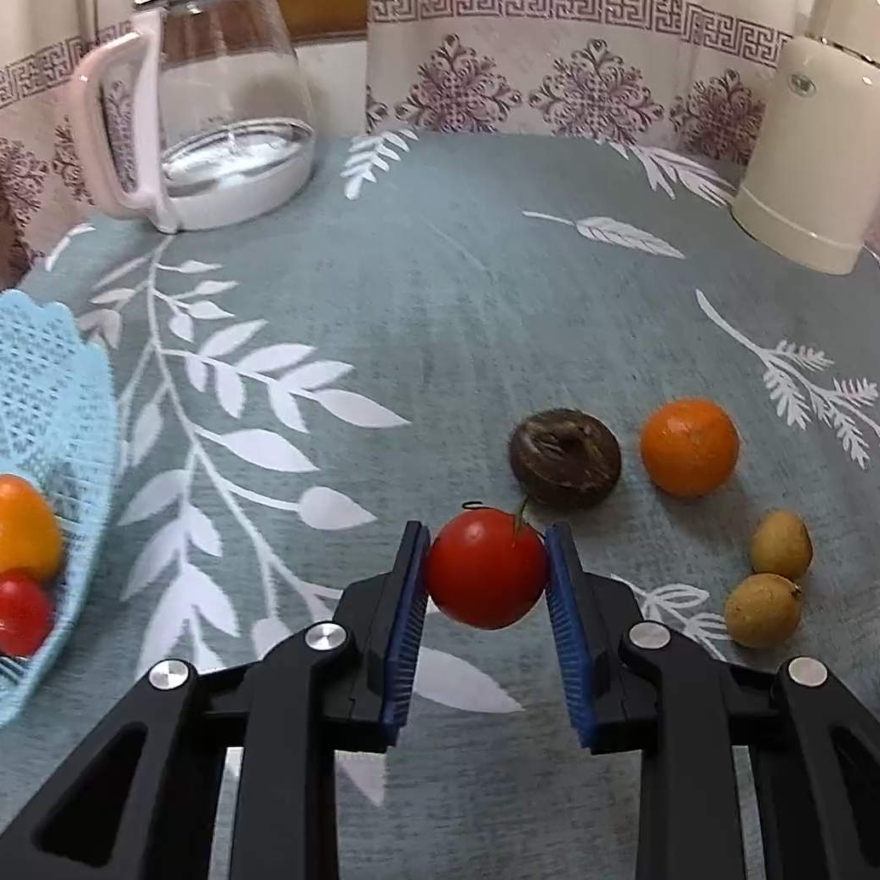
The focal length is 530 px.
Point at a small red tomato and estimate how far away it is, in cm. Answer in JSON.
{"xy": [486, 570], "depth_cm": 10.7}
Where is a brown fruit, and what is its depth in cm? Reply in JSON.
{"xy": [760, 608], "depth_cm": 14.5}
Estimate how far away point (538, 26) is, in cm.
44.4
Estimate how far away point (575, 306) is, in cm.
27.8
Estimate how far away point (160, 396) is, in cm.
21.6
